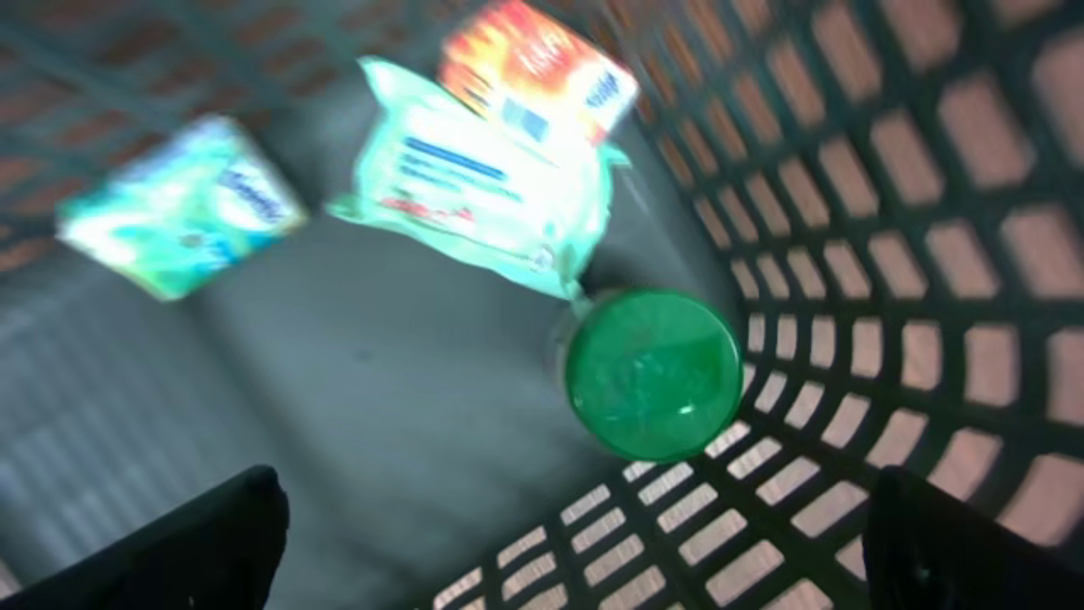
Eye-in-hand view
- Which is closer to the camera if you compare the pale wipes pack and the green-lidded container?
(1) the pale wipes pack
(2) the green-lidded container
- 2
- In the real world, how wide is the green-lidded container?
(1) 9 millimeters
(2) 34 millimeters
(3) 17 millimeters
(4) 65 millimeters
- 4
- Tell me the distance from the viewpoint to the orange box.
(1) 116 millimeters
(2) 166 millimeters
(3) 238 millimeters
- 3
- width of the teal packet?
(1) 111 millimeters
(2) 52 millimeters
- 2
- How far apart, point to point, are the teal packet at (178, 202) and the orange box at (541, 63)?
(1) 158 millimeters
(2) 299 millimeters
- 1
- So how long's the teal packet?
(1) 53 millimeters
(2) 78 millimeters
- 2
